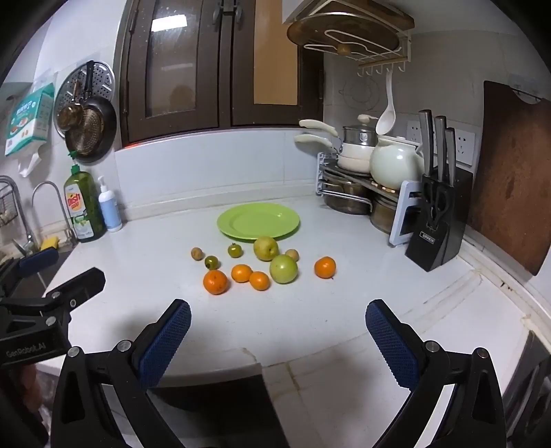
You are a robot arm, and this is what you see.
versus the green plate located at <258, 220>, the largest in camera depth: closer
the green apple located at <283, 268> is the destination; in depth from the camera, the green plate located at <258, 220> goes closer
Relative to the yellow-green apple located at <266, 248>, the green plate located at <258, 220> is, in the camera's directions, 3.2 cm left, 6.8 cm up and 18.0 cm forward.
